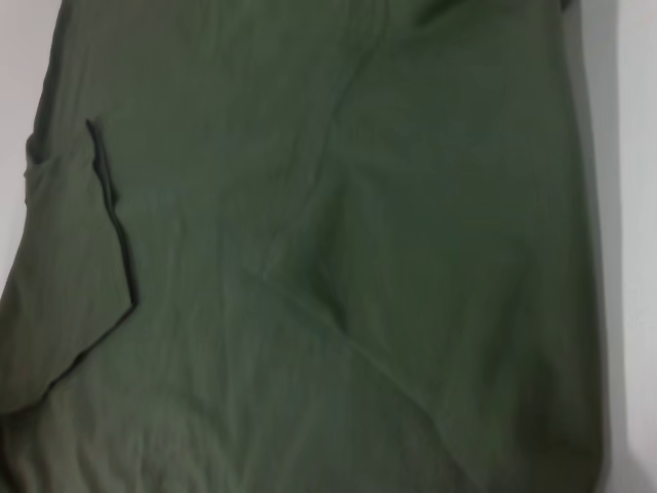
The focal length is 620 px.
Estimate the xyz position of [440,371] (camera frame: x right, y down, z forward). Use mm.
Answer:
(39, 45, 230)

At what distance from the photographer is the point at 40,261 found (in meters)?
0.492

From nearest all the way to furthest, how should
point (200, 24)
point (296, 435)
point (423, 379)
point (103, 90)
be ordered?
point (423, 379)
point (296, 435)
point (200, 24)
point (103, 90)

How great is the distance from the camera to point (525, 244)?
8.57 inches

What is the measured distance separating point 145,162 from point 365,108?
198 millimetres

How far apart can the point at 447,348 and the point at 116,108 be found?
13.73 inches

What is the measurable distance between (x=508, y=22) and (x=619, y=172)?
75 millimetres

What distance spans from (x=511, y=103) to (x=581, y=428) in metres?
0.116

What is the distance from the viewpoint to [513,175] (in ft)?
0.742

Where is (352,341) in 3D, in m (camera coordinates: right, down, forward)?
(0.008, 0.039, 0.262)

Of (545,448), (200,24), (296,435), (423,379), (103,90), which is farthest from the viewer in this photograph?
(103,90)

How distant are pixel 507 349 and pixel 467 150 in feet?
0.254

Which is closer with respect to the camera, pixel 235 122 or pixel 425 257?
pixel 425 257

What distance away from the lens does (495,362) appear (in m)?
0.217

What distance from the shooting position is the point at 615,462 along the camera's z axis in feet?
0.612

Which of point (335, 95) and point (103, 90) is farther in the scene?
point (103, 90)

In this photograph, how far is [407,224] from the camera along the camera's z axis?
254 mm

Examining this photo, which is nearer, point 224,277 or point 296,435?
point 296,435

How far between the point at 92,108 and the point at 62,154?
0.164 feet

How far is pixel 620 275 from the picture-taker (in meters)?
0.198

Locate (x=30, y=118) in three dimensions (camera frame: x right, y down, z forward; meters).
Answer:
(-0.294, -0.127, 0.609)

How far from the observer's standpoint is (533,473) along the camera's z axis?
0.202 metres

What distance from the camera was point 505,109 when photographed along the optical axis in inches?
9.17
